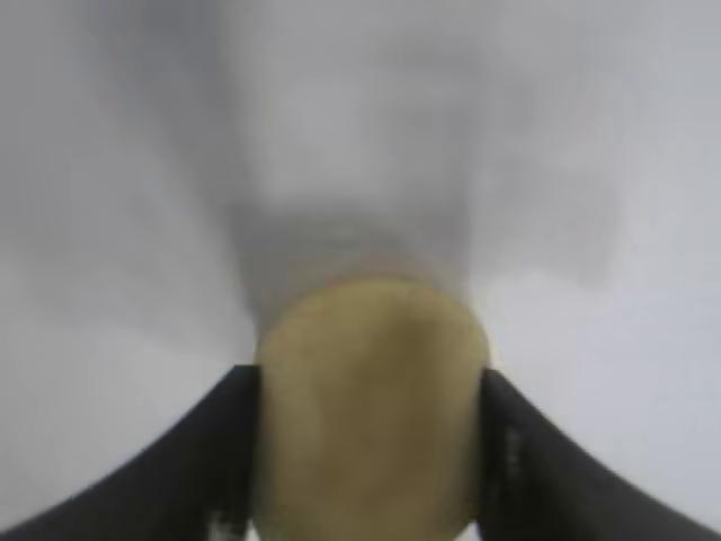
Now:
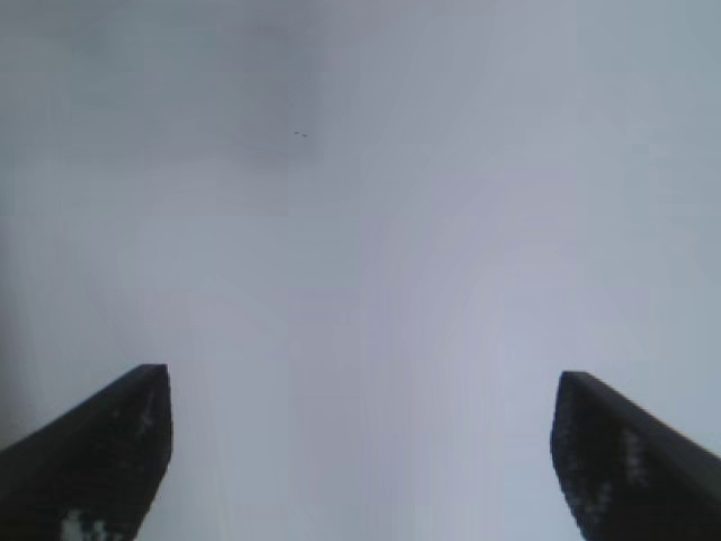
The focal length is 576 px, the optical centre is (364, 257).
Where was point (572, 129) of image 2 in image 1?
out of view
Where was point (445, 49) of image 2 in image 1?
out of view
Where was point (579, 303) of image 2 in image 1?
out of view
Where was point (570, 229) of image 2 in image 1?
out of view
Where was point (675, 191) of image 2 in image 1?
out of view
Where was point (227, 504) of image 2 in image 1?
[203, 333]
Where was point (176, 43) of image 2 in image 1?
out of view
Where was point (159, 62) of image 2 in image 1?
out of view
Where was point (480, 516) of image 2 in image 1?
out of view
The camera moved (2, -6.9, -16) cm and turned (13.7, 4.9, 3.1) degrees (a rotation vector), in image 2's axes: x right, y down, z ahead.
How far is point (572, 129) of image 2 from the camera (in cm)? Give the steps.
Match in image 1: out of view, so can't triangulate
Estimated depth ≈ 27.8 cm
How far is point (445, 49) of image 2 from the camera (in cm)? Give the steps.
Match in image 1: out of view, so can't triangulate
Estimated depth ≈ 27.3 cm
